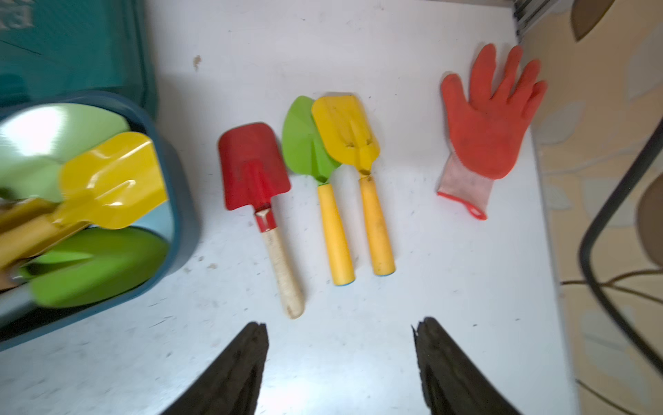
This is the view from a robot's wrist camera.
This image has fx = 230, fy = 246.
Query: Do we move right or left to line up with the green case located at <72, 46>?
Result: Left
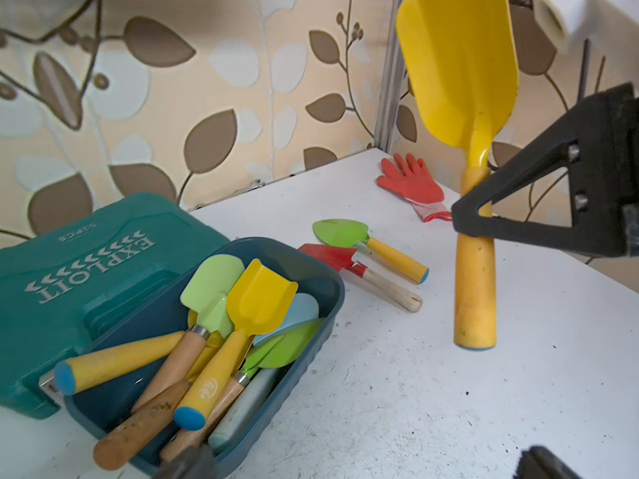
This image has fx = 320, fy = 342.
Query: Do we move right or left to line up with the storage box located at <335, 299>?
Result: Left
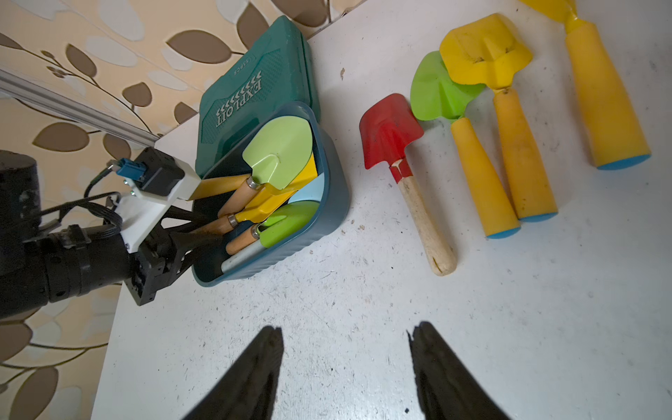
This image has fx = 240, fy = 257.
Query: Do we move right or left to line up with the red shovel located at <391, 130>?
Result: Right
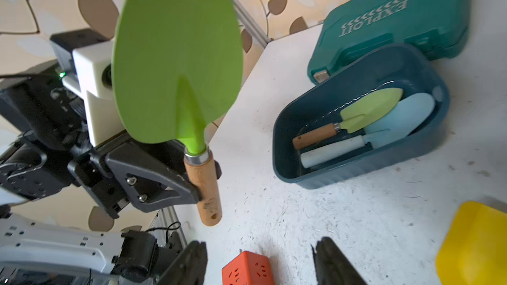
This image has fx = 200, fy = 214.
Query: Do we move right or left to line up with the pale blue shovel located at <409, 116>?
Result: Right
